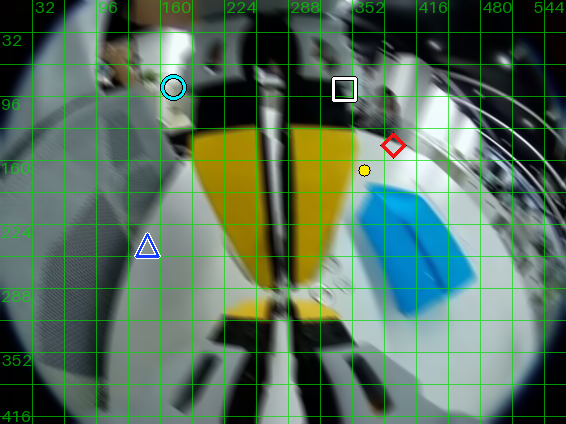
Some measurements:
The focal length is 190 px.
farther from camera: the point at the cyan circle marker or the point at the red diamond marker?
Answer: point at the cyan circle marker
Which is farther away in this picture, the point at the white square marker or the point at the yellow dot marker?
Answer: point at the yellow dot marker
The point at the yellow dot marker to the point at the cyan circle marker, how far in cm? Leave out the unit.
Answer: 428.2
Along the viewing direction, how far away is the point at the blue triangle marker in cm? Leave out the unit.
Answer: 15.1
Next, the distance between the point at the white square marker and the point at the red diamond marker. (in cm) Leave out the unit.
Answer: 90.3
